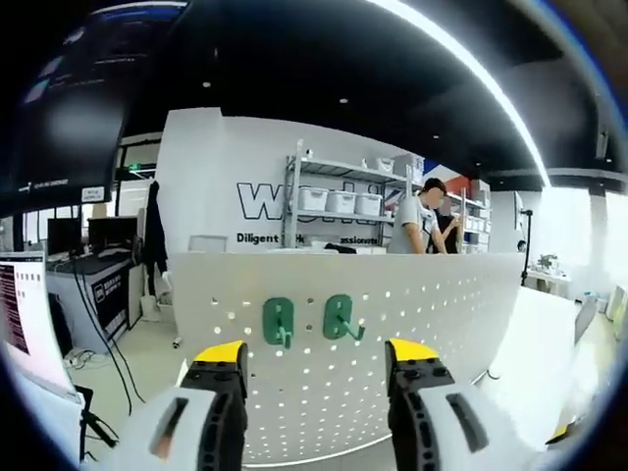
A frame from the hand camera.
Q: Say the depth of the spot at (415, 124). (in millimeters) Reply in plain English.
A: The distance from the camera to the spot at (415, 124) is 2336 mm.
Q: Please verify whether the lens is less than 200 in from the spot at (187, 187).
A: yes
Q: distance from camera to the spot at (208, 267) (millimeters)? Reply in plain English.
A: The z-distance from the camera to the spot at (208, 267) is 146 mm.
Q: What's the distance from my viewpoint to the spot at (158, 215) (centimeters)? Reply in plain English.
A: The spot at (158, 215) is at a depth of 186.1 cm.
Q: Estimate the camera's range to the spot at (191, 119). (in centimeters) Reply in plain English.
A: The spot at (191, 119) appears at a camera distance of 203.6 cm.
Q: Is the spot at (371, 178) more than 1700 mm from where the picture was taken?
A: yes
